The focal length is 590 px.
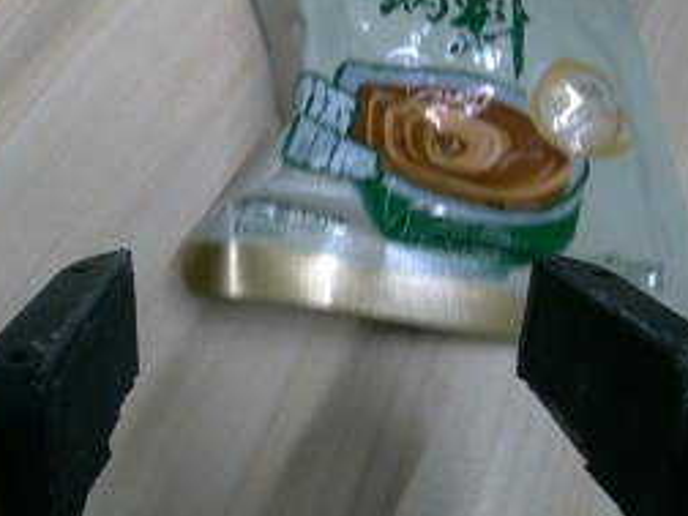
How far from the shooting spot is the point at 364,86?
14.3 centimetres

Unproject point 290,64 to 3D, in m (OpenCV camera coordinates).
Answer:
(-0.014, -0.049, 0.149)

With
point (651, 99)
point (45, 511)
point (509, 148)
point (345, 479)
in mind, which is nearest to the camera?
point (45, 511)

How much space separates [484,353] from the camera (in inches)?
5.50

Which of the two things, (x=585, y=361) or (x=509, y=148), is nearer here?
(x=585, y=361)

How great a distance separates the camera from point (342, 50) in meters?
0.146

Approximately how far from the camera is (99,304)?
0.251ft

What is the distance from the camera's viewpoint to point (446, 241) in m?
0.137

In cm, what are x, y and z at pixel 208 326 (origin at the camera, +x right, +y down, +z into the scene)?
(-2.9, 1.5, 12.6)

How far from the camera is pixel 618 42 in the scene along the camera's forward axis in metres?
0.180

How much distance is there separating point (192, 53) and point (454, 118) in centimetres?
6.9

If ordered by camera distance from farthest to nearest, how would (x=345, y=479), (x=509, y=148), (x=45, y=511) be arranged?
(x=509, y=148)
(x=345, y=479)
(x=45, y=511)

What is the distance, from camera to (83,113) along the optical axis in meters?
0.137

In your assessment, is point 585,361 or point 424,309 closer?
point 585,361

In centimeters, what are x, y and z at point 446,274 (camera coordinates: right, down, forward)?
(2.3, 0.4, 13.7)

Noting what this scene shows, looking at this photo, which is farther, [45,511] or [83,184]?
[83,184]

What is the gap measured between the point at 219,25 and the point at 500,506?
13.5 cm

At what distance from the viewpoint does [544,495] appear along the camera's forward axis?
131mm

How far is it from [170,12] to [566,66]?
0.105 m

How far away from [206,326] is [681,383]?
8.8 cm

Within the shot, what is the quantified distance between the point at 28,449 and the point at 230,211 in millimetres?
74

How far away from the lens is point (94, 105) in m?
0.139

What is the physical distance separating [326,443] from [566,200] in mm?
82
